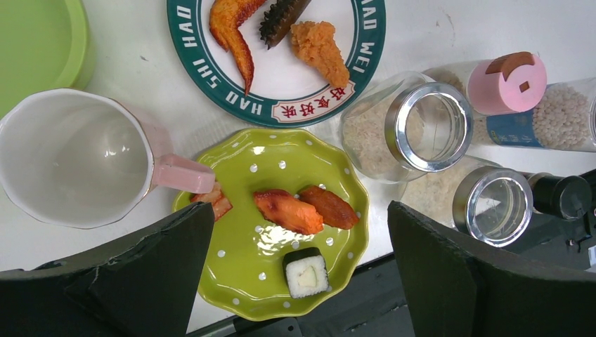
### Which sideways move, left or right, gets the gripper away from the mug?
A: left B: right
B

### Which side should the green dotted plate at <266, 159> be moved toward, right or left in this photo, to come in line with the gripper?
A: right B: left
A

